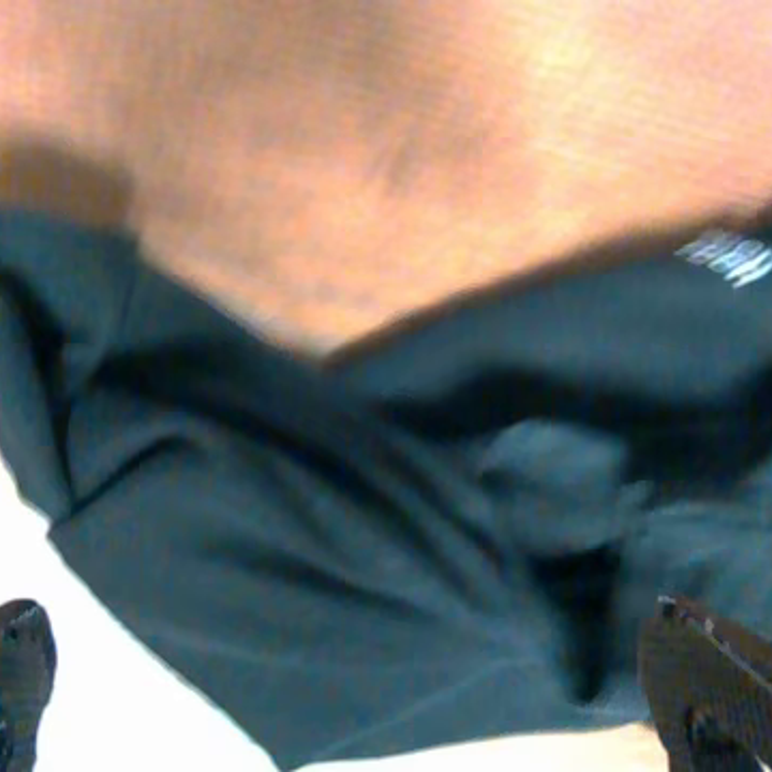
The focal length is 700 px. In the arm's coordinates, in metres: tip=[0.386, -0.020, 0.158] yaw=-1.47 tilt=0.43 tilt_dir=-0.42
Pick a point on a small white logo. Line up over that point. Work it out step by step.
Small white logo: at (743, 258)
Where the gripper would land: (255, 458)
Offset right in the picture: about 0.188 m
Offset up in the picture: about 0.069 m
Picture right, in the arm's axes = (cos(yaw), sin(yaw)) = (cos(-1.47), sin(-1.47)) = (0.101, -0.995)
Picture up, in the arm's axes = (-sin(yaw), cos(yaw)) = (0.995, 0.101)
Move = offset right * picture right + offset up * picture up = 0.188 * (0.101, -0.995) + 0.069 * (0.995, 0.101) = (0.088, -0.180) m
Goal = tip + move = (0.386, -0.020) + (0.088, -0.180) = (0.474, -0.200) m
Distance to move = sqrt(0.088^2 + (-0.180)^2) = 0.200 m
Lined up before the move (within 0.02 m)? 0.200 >= 0.02, so no
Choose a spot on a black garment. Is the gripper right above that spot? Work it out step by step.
Black garment: at (384, 532)
Where the gripper would land: (255, 458)
Offset right in the picture: about 0.042 m
Offset up in the picture: about -0.025 m
Picture right, in the arm's axes = (cos(yaw), sin(yaw)) = (cos(-1.47), sin(-1.47)) = (0.101, -0.995)
Picture up, in the arm's axes = (-sin(yaw), cos(yaw)) = (0.995, 0.101)
Move = offset right * picture right + offset up * picture up = 0.042 * (0.101, -0.995) + (-0.025) * (0.995, 0.101) = (-0.021, -0.044) m
Goal = tip + move = (0.386, -0.020) + (-0.021, -0.044) = (0.365, -0.064) m
Distance to move = sqrt((-0.021)^2 + (-0.044)^2) = 0.049 m
Lined up (within 0.02 m)? 0.049 >= 0.02, so no
